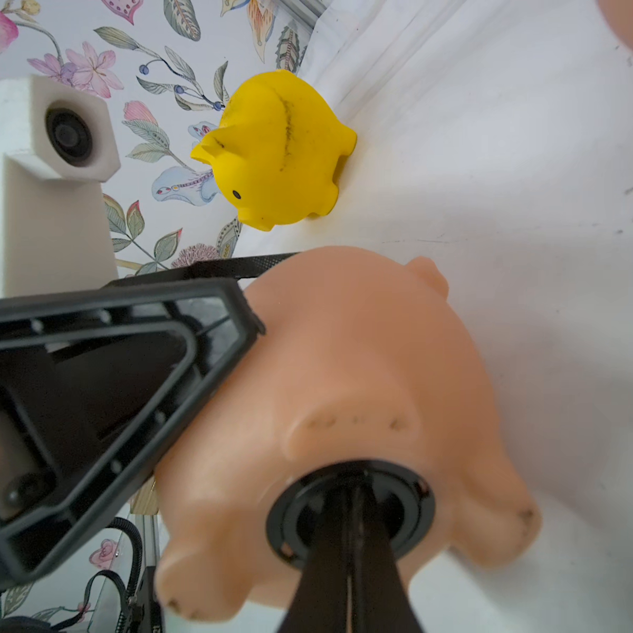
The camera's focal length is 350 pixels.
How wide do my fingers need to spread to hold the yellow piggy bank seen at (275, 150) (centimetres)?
I'd put it at 10.3cm.
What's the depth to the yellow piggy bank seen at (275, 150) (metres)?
That's 0.255m.
